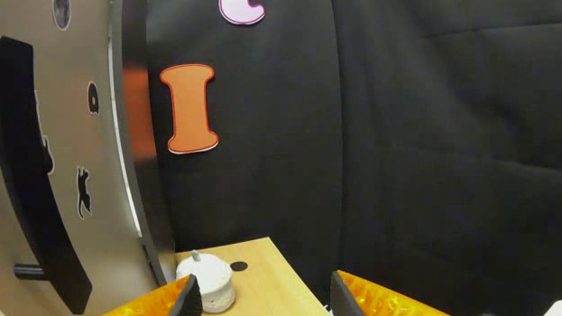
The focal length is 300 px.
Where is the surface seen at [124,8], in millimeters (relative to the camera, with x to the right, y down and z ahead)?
(-239, -261, 340)

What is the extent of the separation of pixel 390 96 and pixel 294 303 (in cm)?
68.1

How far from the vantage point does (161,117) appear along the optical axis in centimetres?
76.1

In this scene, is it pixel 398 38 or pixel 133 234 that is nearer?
pixel 133 234

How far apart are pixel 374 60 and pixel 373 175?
1.343 ft

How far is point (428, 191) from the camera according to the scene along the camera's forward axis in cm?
70.1

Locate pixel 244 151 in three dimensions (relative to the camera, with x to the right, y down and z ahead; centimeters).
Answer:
(-11.0, -2.3, 88.2)

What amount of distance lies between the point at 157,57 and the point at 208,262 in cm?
63.1

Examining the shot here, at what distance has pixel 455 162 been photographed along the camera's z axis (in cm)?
61.4

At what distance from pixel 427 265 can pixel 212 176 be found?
0.711 metres

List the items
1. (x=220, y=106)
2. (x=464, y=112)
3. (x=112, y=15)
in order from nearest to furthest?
(x=112, y=15) < (x=464, y=112) < (x=220, y=106)

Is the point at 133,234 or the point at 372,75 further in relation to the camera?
the point at 372,75

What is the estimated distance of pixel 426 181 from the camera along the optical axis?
70.5 centimetres

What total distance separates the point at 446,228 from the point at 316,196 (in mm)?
479

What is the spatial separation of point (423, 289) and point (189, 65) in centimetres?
101.7

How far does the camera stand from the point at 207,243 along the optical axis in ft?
2.960

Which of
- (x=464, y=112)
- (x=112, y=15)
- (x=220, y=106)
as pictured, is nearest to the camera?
(x=112, y=15)

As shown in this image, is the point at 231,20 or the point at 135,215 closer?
the point at 135,215

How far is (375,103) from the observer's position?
0.844 metres

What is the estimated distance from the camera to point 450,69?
580 millimetres

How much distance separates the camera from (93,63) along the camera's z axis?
0.275 metres

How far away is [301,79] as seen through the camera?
2.972 ft

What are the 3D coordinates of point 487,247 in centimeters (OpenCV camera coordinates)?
(49.5, 24.6, 52.3)
